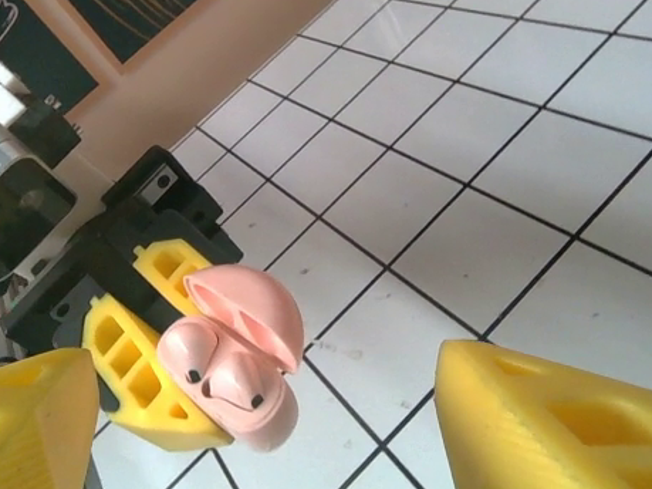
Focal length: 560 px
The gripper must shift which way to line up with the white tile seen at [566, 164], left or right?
Right, as far as I can tell.
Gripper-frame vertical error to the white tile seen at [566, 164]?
The up/down offset of the white tile seen at [566, 164] from the tool axis, in the gripper frame, is 12.3 centimeters down.
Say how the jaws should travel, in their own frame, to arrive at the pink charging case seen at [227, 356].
It's 0.9 centimeters to the left, 4.5 centimeters down and 4.9 centimeters forward in the gripper's frame.
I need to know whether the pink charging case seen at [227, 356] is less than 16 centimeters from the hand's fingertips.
Yes.
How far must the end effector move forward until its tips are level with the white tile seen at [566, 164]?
About 33.0 centimeters along the axis.
